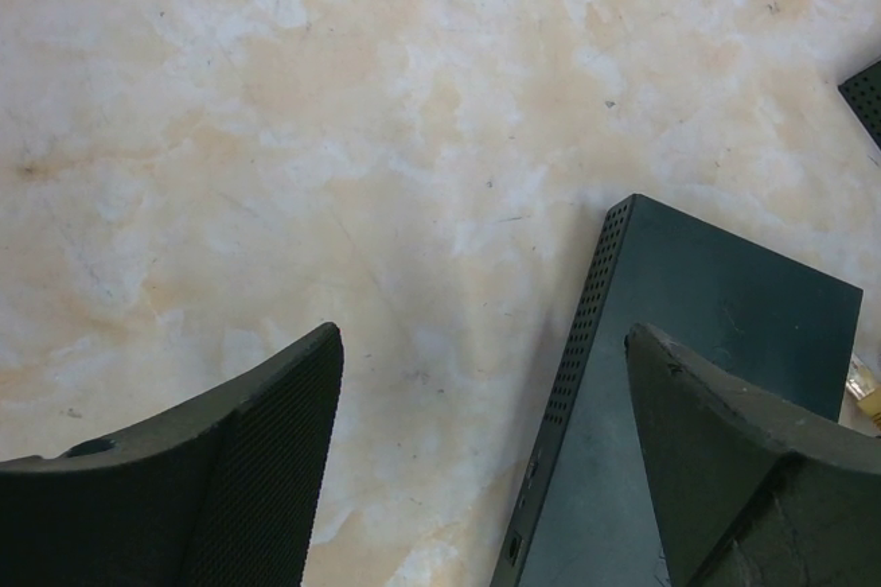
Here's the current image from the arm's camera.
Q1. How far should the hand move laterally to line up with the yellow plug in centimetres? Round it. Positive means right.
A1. 16

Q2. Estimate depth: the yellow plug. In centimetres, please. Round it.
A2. 23

